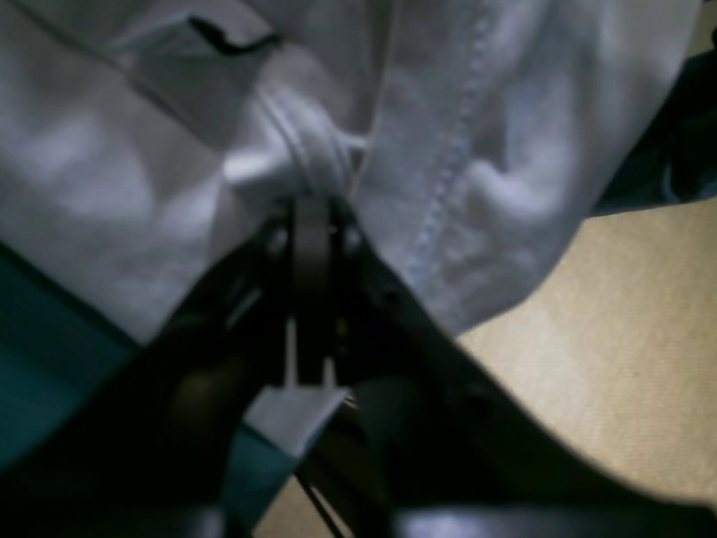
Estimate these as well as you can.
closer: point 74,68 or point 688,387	point 74,68
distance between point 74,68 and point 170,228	2 inches
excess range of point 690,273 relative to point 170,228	47 inches
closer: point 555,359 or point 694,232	point 555,359
